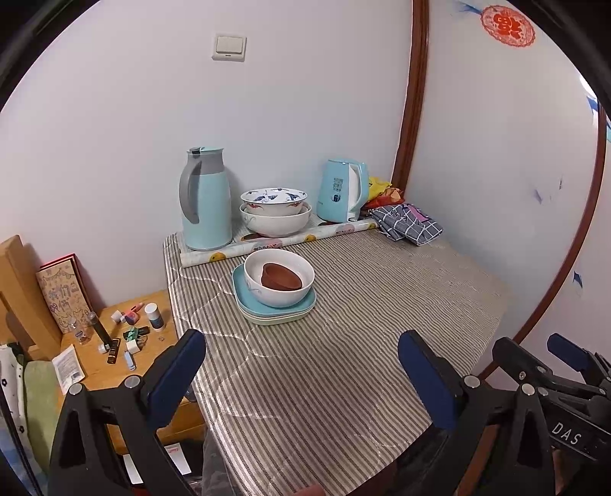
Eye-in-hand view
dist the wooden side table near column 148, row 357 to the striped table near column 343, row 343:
448 mm.
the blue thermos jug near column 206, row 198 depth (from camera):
469 mm.
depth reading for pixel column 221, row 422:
237 mm.
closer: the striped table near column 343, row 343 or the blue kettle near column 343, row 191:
The striped table.
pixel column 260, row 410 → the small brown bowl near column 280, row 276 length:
224 mm.
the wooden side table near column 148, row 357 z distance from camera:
440 mm.
